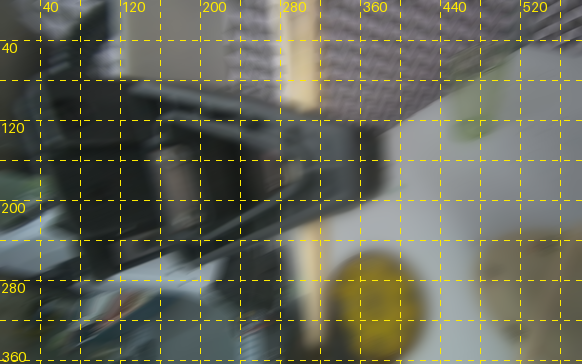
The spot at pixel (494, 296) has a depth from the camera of 0.26 m.
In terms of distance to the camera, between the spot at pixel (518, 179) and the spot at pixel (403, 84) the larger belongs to the spot at pixel (403, 84).
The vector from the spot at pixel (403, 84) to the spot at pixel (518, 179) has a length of 0.30 m.
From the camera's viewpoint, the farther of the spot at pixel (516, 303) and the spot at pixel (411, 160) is the spot at pixel (411, 160).
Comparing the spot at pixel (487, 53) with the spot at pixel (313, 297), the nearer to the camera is the spot at pixel (313, 297).
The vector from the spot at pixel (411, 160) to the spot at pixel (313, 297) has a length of 0.46 m.
